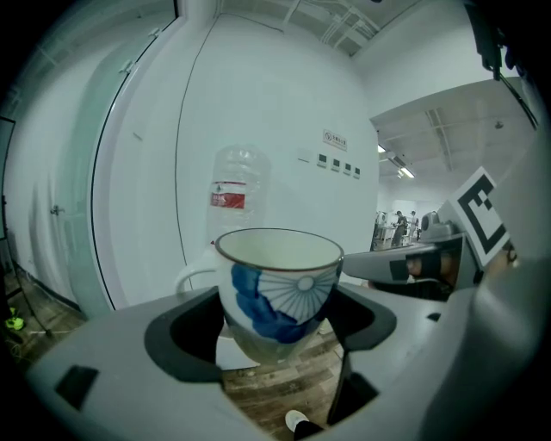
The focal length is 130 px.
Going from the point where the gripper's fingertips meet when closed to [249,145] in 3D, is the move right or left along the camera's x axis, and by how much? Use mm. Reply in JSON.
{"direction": "left", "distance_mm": 120}

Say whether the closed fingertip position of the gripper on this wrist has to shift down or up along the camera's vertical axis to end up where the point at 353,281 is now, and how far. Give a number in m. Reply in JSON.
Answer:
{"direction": "down", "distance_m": 0.595}

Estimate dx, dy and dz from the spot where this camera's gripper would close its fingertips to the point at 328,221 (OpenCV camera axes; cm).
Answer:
(39.3, -4.5, 84.8)

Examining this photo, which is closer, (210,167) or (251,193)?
(251,193)

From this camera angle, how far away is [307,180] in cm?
85.2

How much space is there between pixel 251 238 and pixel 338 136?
1.195 metres

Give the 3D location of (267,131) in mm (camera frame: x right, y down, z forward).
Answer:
(-55, -553, 709)

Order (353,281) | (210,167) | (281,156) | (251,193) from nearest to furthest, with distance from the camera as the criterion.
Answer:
(251,193), (210,167), (281,156), (353,281)

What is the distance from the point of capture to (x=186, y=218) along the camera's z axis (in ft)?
2.016

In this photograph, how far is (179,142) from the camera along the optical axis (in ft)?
1.778

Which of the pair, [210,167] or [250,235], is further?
[210,167]

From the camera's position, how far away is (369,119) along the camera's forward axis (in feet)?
3.405

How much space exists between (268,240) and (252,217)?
0.416m

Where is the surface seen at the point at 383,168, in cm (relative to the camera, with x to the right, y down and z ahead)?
(401.0, -196.0, 384.7)

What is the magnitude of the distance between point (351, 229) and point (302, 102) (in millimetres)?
1119

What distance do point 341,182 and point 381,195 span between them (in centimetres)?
530.8

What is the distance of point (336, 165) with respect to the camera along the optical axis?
0.923 metres

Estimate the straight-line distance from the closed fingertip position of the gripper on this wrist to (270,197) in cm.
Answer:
69.7

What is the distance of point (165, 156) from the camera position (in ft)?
1.725

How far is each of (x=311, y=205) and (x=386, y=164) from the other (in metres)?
4.834

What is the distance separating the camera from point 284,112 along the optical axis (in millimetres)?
725

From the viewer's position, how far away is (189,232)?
2.064 ft

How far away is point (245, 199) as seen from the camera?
1.596 ft

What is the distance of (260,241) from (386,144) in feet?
16.345

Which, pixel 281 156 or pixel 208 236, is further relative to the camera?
pixel 281 156

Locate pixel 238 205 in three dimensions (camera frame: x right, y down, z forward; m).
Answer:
(-0.142, -0.058, 0.480)

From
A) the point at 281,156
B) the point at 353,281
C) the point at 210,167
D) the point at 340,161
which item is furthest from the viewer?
the point at 353,281
